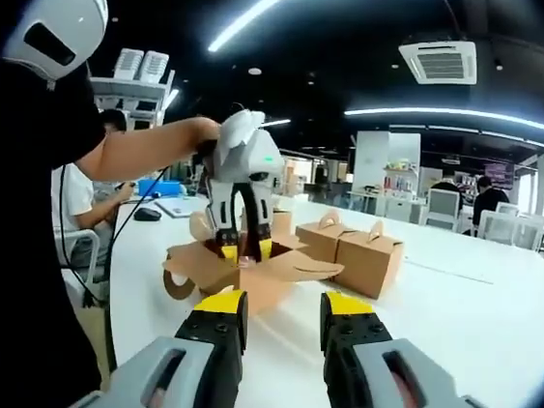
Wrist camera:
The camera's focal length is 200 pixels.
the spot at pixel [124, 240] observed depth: 40cm
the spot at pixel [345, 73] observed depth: 259cm
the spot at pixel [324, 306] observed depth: 10cm
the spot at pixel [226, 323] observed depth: 8cm
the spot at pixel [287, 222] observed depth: 54cm
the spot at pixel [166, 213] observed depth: 71cm
